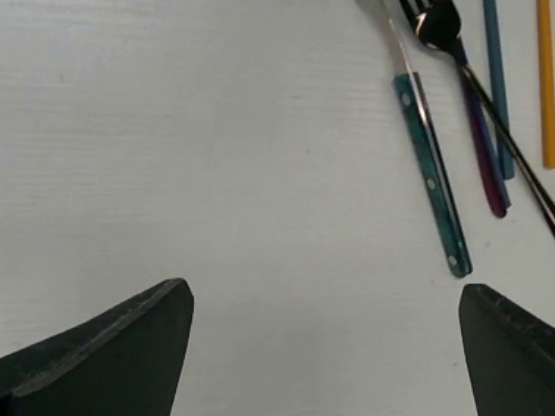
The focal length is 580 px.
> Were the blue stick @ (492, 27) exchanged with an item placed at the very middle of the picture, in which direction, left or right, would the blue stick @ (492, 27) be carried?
left
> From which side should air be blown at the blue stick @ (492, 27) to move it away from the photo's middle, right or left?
left
